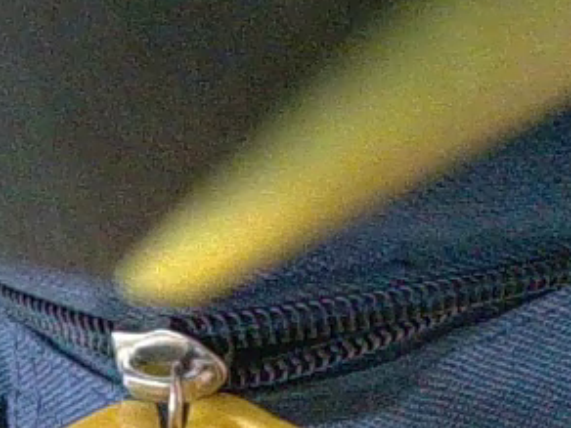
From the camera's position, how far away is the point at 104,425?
8.2 cm

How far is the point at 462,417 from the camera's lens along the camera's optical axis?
105 mm

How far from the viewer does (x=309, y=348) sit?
0.094 meters

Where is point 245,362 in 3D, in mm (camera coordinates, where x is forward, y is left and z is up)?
(92, 5, -17)

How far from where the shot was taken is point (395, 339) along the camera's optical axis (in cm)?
9.8

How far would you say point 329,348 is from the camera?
3.71 inches

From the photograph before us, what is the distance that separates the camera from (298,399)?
96 mm

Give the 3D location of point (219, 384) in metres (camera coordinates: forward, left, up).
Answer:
(0.088, 0.008, -0.019)

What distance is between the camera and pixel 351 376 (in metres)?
0.099

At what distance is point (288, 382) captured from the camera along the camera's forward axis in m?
0.095

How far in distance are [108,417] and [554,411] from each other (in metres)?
0.062

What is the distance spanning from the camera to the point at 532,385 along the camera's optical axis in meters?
0.109

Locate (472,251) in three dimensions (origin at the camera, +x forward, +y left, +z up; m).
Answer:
(0.103, -0.023, -0.004)
